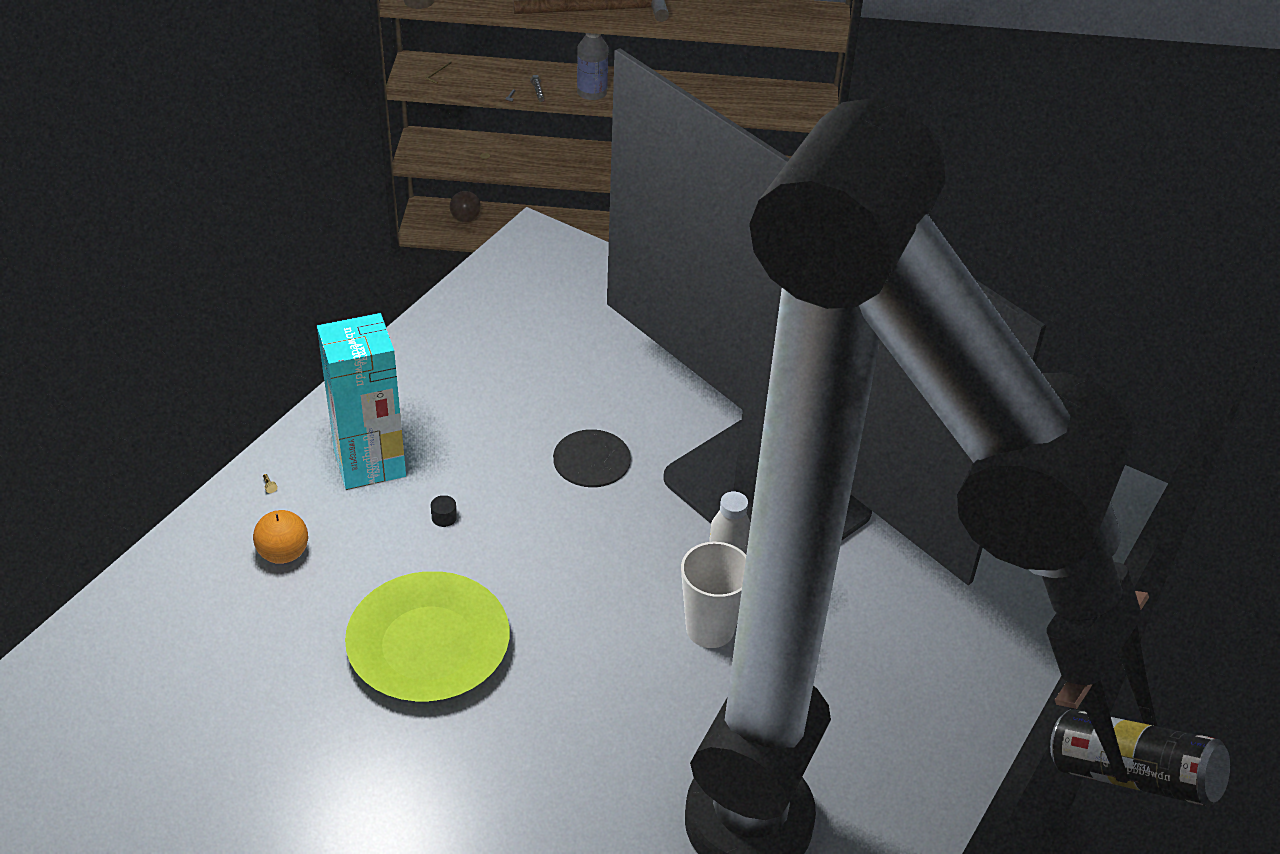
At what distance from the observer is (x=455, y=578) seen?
183.7 cm

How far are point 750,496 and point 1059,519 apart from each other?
2.715 feet

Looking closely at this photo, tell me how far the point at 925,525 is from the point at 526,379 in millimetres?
602

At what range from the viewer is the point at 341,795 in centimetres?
165.3

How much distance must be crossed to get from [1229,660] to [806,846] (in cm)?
137.6

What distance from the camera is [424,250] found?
3.405m

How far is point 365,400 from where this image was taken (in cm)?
186.1

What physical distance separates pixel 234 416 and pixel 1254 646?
187.0 cm

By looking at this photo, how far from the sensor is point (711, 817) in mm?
1611

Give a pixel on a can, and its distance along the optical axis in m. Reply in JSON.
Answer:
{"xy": [1144, 758], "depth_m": 1.280}

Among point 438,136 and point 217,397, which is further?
point 438,136

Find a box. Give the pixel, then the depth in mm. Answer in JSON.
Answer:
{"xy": [362, 400], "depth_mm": 1859}

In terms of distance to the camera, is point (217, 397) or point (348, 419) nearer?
point (348, 419)

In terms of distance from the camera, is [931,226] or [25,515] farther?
[25,515]

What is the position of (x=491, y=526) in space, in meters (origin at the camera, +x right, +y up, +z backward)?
(-0.176, -0.118, -1.919)

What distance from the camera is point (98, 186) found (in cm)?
351.8

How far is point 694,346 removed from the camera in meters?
1.934

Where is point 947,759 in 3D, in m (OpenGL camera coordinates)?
(0.326, -0.352, -1.711)

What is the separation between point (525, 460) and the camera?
6.555 feet
